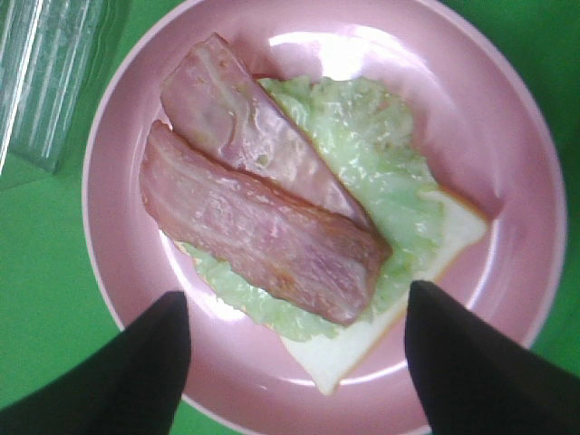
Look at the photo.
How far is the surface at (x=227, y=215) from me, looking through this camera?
around 20.0 cm
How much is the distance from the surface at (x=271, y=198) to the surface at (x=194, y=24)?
around 8.2 cm
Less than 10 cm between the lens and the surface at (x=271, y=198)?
no
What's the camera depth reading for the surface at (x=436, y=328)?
around 9.8 cm
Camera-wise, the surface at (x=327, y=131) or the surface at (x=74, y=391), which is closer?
the surface at (x=74, y=391)
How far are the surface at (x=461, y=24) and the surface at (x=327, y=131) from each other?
around 6.1 cm
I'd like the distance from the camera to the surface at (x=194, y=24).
around 19.5 cm
